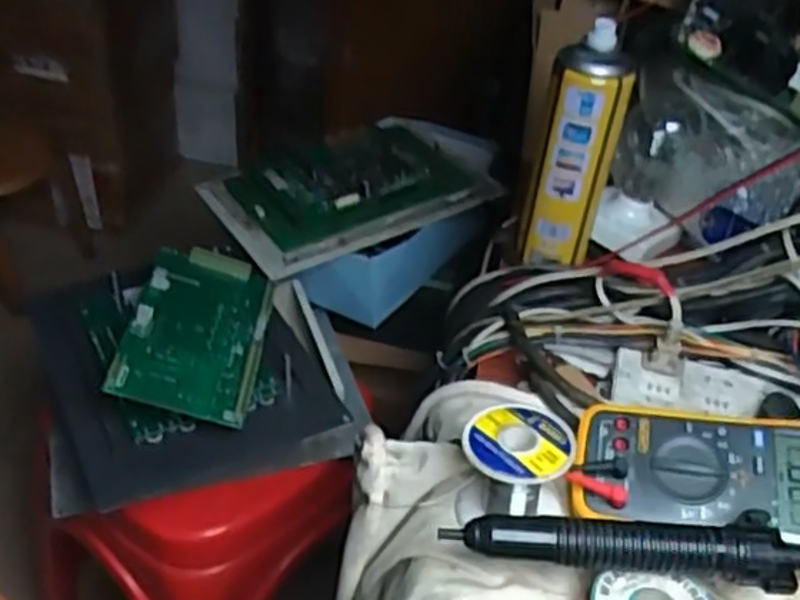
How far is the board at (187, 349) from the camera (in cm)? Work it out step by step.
Edges: (216, 252), (171, 412)
Real size ~ 15.5 cm
Size in pixels = sqrt((216 - 171)**2 + (412 - 252)**2) = 166 px
Focal length ~ 850 px
Depth = focal length * real size / size in pixels = 850 * 15.5 / 166 = 79.4 cm
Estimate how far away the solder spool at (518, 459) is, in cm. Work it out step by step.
Edges: (461, 447), (575, 447)
Real size ~ 7.0 cm
Size in pixels = 575 - 461 = 114 px
Depth = focal length * real size / size in pixels = 850 * 7.0 / 114 = 52.2 cm
